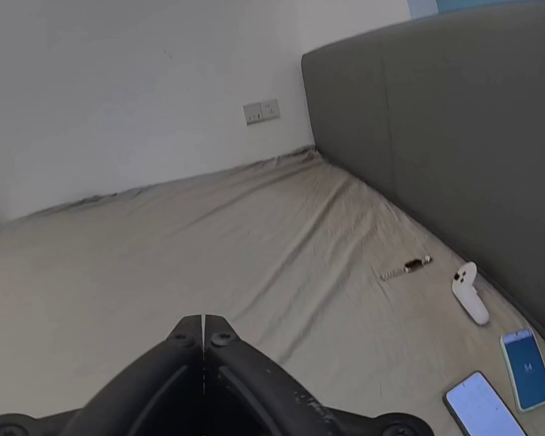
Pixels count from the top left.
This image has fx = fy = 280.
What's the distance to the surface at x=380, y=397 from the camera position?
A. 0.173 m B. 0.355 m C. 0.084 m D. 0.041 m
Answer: B
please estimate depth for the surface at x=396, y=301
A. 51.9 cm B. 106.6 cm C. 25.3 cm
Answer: A
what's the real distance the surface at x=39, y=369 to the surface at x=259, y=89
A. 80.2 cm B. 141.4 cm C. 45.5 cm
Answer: B
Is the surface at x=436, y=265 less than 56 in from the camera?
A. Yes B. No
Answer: A
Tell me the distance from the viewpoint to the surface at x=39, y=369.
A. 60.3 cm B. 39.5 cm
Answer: B
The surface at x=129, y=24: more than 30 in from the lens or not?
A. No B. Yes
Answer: B
